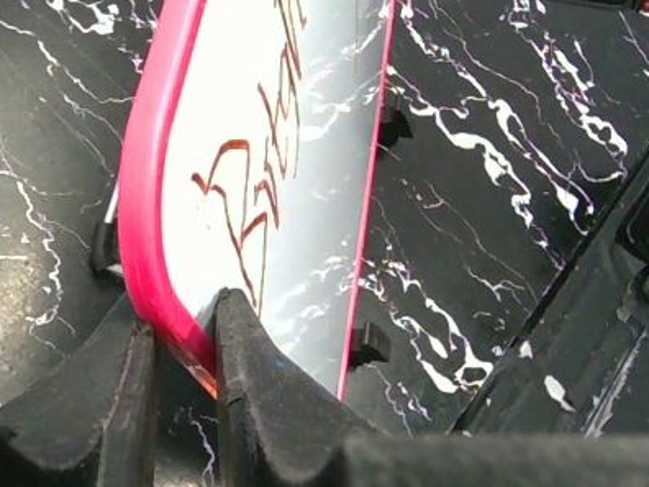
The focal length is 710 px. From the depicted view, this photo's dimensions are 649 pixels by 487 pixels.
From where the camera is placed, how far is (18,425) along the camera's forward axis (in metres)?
0.074

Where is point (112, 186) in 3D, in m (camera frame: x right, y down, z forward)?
(-0.118, -0.032, 0.380)

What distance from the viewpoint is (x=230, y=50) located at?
13.2 cm

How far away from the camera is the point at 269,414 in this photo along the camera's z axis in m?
0.082

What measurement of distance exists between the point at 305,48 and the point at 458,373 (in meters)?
0.285

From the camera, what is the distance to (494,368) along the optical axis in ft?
1.507

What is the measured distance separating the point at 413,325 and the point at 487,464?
0.411 metres

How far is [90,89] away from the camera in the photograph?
391mm

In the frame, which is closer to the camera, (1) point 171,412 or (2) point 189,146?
(2) point 189,146

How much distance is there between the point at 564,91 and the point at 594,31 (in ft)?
0.255

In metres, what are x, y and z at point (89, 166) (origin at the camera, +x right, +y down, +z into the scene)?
(-0.130, -0.043, 0.376)

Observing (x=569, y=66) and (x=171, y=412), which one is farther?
(x=569, y=66)

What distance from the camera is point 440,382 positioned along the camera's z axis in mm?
439

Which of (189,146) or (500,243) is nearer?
(189,146)

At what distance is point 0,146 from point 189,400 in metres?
0.169

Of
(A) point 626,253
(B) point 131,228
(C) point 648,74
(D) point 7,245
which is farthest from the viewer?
(C) point 648,74

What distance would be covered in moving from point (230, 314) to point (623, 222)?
1.599 ft

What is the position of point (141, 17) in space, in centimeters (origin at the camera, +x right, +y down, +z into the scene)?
(-11.3, -14.0, 42.1)

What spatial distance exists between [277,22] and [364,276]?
27.7cm

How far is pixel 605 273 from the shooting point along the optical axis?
0.528 meters

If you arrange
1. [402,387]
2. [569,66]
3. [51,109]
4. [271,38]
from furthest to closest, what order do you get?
[569,66] > [402,387] > [51,109] > [271,38]

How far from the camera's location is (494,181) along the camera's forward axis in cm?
50.9

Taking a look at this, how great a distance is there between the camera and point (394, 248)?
45.2 centimetres
